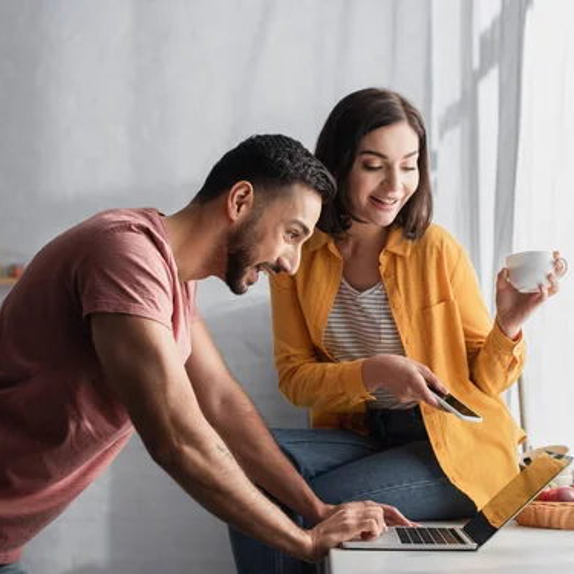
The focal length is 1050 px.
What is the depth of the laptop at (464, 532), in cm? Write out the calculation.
Opposite edges: (361, 550), (567, 454)
Physical size ≈ 34.9 cm
Apparent size = √((567 − 361)² + (550 − 454)²) = 227 px
Depth = focal length × physical size ÷ apparent size = 1050 × 34.9 ÷ 227 = 161.4 cm
